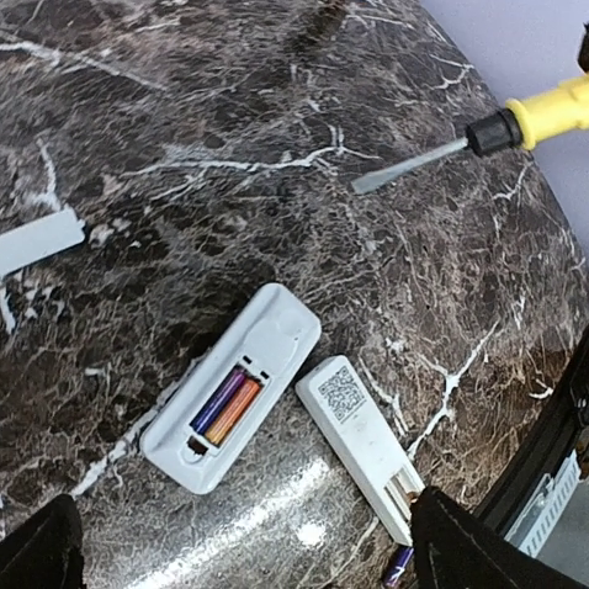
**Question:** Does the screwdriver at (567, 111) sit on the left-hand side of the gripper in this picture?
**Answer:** No.

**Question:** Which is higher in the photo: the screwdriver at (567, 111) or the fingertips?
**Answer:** The screwdriver at (567, 111).

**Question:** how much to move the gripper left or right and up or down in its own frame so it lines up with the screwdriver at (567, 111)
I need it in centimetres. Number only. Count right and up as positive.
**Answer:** [11.4, 10.2]

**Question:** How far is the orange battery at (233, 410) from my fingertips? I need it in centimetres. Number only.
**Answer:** 13.6

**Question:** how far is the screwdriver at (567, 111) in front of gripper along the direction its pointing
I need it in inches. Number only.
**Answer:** 2.5

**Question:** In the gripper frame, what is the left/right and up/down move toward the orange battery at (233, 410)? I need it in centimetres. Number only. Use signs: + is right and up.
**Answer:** [-0.6, -6.4]

